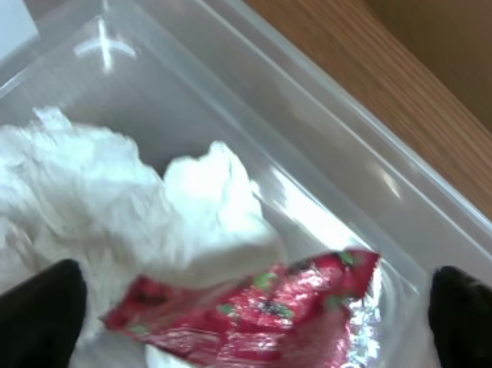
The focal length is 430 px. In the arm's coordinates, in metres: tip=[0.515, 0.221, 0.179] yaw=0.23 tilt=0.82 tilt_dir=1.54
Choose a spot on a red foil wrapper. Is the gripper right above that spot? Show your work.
Red foil wrapper: at (267, 320)
Going straight down, the gripper lands at: (182, 280)
Error right in the image ≈ 0.039 m
Error up in the image ≈ -0.018 m
Image right, in the arm's axes = (cos(yaw), sin(yaw)) = (cos(0.23), sin(0.23)) = (0.974, 0.228)
Image up, in the arm's axes = (-sin(yaw), cos(yaw)) = (-0.228, 0.974)
Move = error right × image right + error up × image up = 0.039 × (0.974, 0.228) + (-0.018) × (-0.228, 0.974) = (0.042, -0.009) m
New position = tip + move = (0.515, 0.221) + (0.042, -0.009) = (0.557, 0.212) m
Length of the move = √(0.042² + (-0.009)²) = 0.043 m
Lined up (within 0.02 m)? 0.043 ≥ 0.02, so no
